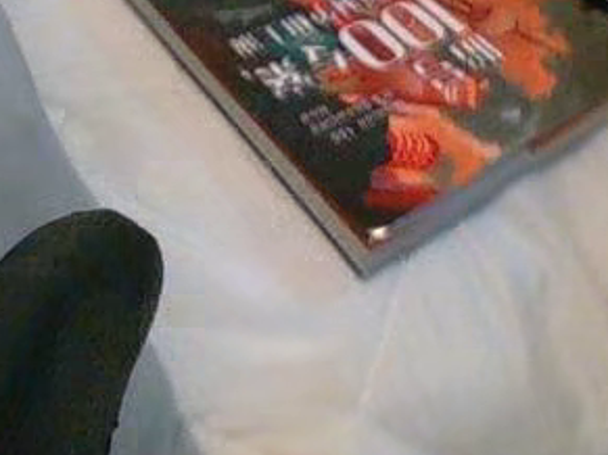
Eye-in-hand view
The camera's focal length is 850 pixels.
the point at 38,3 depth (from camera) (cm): 33.7
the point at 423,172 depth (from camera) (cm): 27.7
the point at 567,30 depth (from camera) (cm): 31.7
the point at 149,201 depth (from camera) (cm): 28.6
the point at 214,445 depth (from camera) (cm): 25.2
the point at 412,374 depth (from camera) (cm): 26.9
